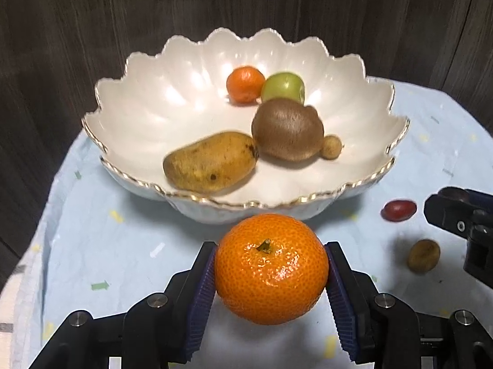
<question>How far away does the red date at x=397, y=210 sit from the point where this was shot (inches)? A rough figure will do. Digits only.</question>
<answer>8</answer>
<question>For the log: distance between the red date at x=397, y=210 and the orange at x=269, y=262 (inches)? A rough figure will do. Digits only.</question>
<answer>6</answer>
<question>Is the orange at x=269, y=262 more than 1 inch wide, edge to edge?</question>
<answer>Yes</answer>
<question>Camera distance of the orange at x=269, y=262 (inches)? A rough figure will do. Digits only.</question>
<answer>4</answer>
